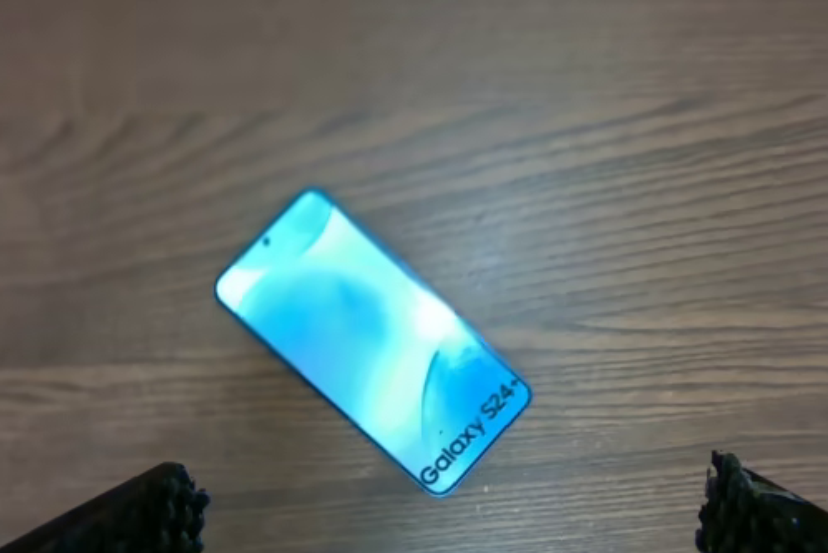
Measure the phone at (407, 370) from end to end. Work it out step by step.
Actual size ≈ 15.6 cm
Edge pixels: (261, 236), (490, 445)
Size in pixels = √((490 − 261)² + (445 − 236)²) = 310 px
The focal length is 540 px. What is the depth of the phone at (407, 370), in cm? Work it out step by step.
Depth = focal length × actual size / size in pixels = 540 × 15.6 / 310 = 27.2 cm
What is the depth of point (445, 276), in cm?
28.4
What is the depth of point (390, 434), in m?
0.271
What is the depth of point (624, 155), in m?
0.296
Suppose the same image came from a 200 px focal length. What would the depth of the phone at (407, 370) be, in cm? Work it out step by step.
Depth = focal length × actual size / size in pixels = 200 × 15.6 / 310 = 10.1 cm
